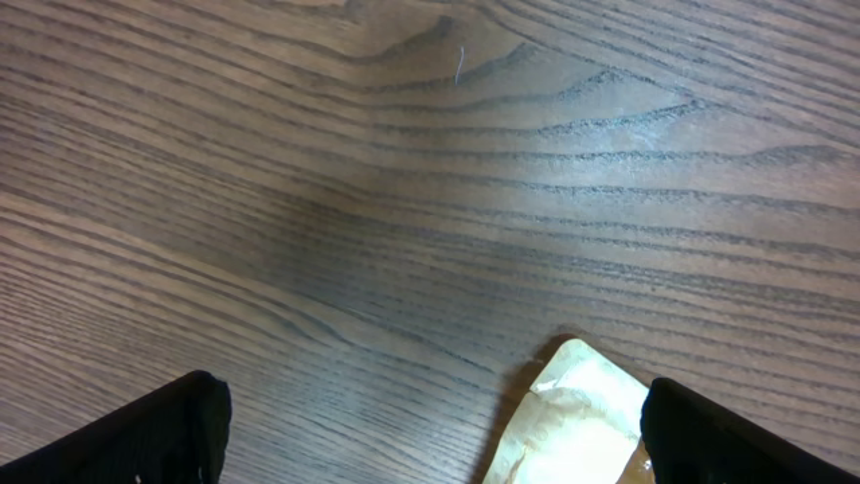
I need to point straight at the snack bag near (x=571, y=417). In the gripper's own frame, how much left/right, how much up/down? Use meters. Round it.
right: 0.06 m; down: 0.06 m
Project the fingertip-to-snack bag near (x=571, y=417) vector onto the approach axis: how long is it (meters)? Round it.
0.05 m
